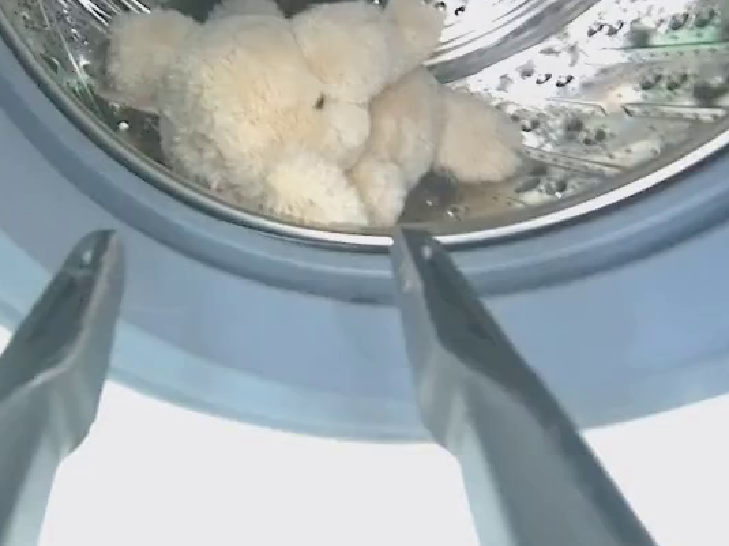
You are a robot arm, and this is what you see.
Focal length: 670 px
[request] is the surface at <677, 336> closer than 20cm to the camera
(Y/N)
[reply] N
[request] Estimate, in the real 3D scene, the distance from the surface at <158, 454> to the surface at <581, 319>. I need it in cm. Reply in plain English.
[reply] They're about 16.3cm apart.
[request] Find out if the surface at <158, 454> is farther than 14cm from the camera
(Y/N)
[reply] Y
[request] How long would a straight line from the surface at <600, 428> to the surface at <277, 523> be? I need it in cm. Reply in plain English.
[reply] Around 12.7cm.
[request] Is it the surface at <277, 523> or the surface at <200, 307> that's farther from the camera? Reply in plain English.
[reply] I think the surface at <277, 523>.
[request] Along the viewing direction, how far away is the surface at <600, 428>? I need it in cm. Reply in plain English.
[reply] Approximately 25.6cm.
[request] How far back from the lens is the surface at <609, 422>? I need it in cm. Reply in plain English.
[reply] Around 24.5cm.
